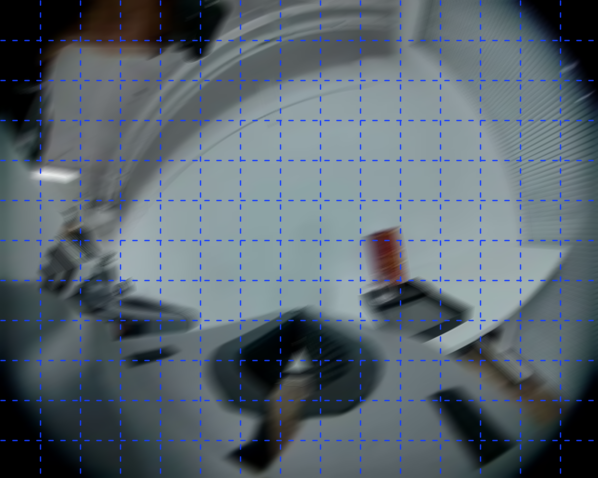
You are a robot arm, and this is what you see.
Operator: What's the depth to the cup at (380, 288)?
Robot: 45.3 centimetres.
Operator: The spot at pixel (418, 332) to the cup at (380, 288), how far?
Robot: 21.6 centimetres.
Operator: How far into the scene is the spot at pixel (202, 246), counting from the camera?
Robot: 106.2 centimetres.
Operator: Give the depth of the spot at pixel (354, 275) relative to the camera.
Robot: 77.8 centimetres.
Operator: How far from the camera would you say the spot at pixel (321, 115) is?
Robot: 80.0 centimetres.
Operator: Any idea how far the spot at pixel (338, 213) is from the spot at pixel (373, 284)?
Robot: 45.3 centimetres.
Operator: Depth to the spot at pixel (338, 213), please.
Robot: 79.4 centimetres.
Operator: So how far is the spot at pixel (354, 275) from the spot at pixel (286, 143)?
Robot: 97.4 centimetres.
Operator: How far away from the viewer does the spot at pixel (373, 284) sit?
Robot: 47.3 centimetres.
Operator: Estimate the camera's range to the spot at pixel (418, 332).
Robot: 24.3 centimetres.
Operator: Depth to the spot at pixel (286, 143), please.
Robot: 86.5 centimetres.
